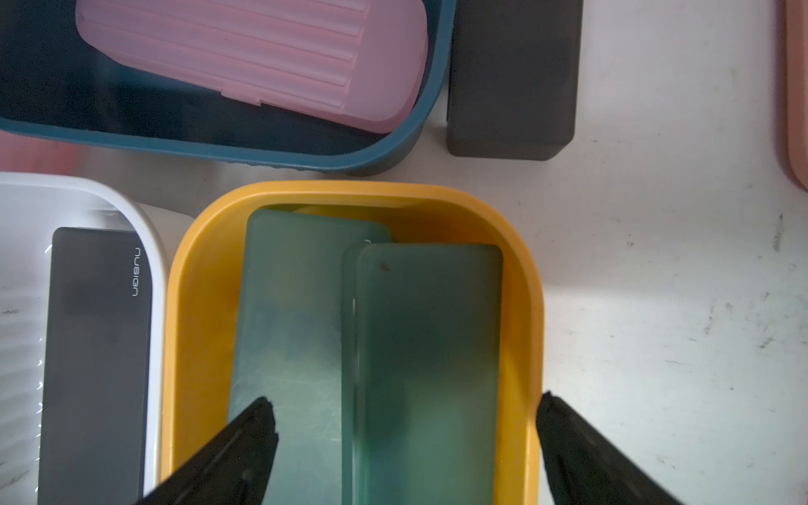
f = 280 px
**Question:** aligned with the green case @ column 287, row 365 within 1.1 in?
**Answer:** No

**Question:** How far is the fingertip position from the yellow tub @ column 205, row 311 in inches?
**Answer:** 4.2

**Question:** by how far is the blue tub @ column 71, row 97 above or below the gripper axis in the wrist cam image
Report lengths in inches. Use signs: + is down.
**Answer:** -3.5

**Question:** Project the fingertip-to-green case @ column 287, row 365 vector onto the approach axis: how long is it in inches?
**Answer:** 1.2

**Question:** Lateral shift needed to align the end effector with the blue tub @ column 71, row 97 in inches? Positive means right.
**Answer:** -8.2

**Question:** Measured only along the gripper's pointing direction, how far away from the fingertips is the blue tub @ column 71, row 97 in inches?
**Answer:** 5.2

